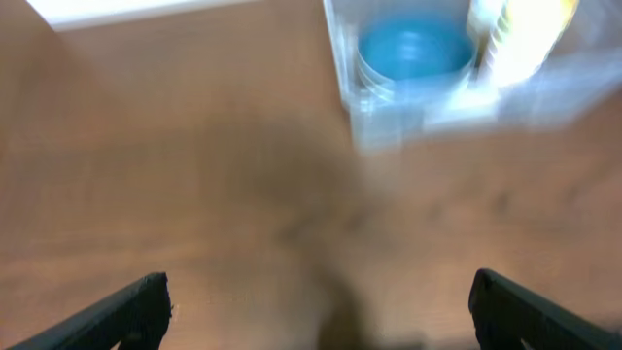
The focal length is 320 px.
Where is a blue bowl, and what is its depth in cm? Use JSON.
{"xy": [413, 47], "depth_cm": 50.8}
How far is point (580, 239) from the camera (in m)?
0.404
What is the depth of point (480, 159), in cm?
46.9
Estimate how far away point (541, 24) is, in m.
0.370
